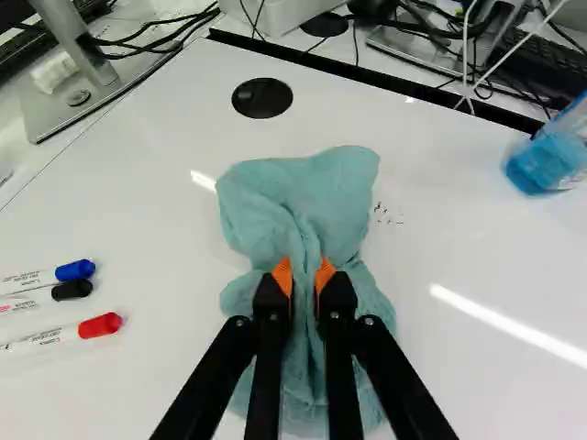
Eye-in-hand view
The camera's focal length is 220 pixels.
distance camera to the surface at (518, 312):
0.199 metres
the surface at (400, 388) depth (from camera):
0.090 metres
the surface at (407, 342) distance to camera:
0.190 metres
